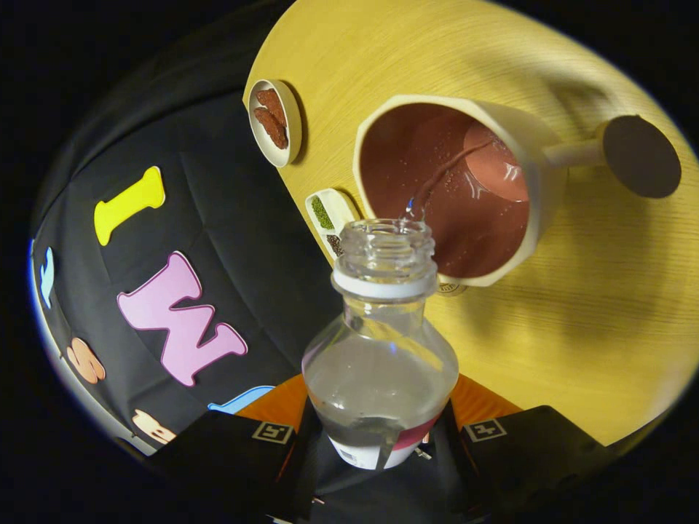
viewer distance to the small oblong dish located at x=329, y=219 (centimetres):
38.8
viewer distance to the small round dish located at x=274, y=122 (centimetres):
31.2
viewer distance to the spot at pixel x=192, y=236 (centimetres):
52.6
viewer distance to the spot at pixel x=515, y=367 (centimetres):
22.5
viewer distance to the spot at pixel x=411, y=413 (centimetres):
6.6
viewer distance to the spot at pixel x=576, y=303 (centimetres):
12.4
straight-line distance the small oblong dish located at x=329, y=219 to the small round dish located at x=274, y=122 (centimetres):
21.7
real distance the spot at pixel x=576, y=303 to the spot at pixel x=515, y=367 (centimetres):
16.0
